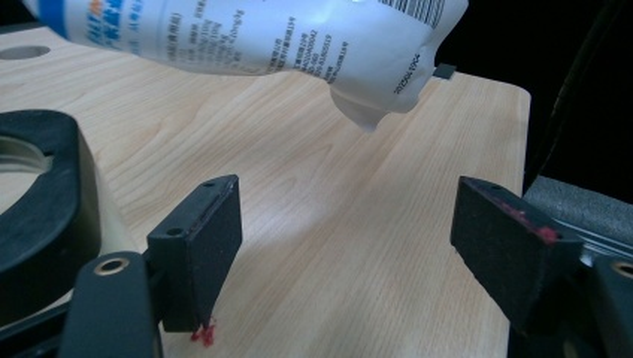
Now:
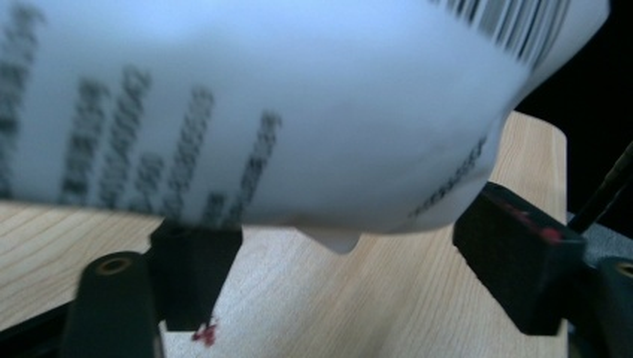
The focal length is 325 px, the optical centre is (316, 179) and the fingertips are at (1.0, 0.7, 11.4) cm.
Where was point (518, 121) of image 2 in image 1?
[491, 84]
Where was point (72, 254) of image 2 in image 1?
[157, 191]
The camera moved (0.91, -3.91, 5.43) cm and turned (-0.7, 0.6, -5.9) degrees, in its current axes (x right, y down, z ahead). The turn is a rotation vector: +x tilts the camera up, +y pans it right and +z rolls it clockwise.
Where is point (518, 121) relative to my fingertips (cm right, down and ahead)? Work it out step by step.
Same point in image 1: (491, 84)
Lens distortion: small
Without the rotation = (491, 84) rotated by (0.7, -0.6, 5.9) degrees = (496, 99)
Shift in x = 496 − 518 = -22 px
Pixels from centre = 496 − 316 = 180 px
Depth = (focal length × move right − pixels from centre × move ahead) ÷ shift = (325 × 0.91 − 180 × 5.43) ÷ (-22) = (295.75 − 977.4) ÷ (-22) = -681.65 ÷ (-22) = 31.0 cm
Right of the camera = (x − centre x) × depth ÷ focal length = (518 − 316) × 31.0 ÷ 325 = 19.3 cm
Down from the camera = (y − centre y) × depth ÷ focal length = (121 − 179) × 31.0 ÷ 325 = -5.5 cm
From the fingertips = (right, down, depth) − fingertips = (19.3, -5.5, 31.0) − (1.0, 0.7, 11.4) = (18.3, -6.2, 19.6) cm
Between the fingers? no
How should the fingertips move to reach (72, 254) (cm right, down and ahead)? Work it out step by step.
Same point in image 1: (157, 191)
Lens distortion: small
Without the rotation = (157, 191) rotated by (0.7, -0.6, 5.9) degrees = (153, 170)
Shift in y = 170 − 254 = -84 px
Pixels from centre = 170 − 179 = -9 px
Depth = (focal length × move down − pixels from centre × move ahead) ÷ shift = (325 × (-3.91) − (-9) × 5.43) ÷ (-84) = (-1270.75 − (-48.87)) ÷ (-84) = -1221.88 ÷ (-84) = 14.5 cm
Right of the camera = (x − centre x) × depth ÷ focal length = (72 − 316) × 14.5 ÷ 325 = -10.9 cm
Down from the camera = (y − centre y) × depth ÷ focal length = (254 − 179) × 14.5 ÷ 325 = 3.3 cm
From the fingertips = (right, down, depth) − fingertips = (-10.9, 3.3, 14.5) − (1.0, 0.7, 11.4) = (-11.9, 2.6, 3.1) cm
Between the fingers? no
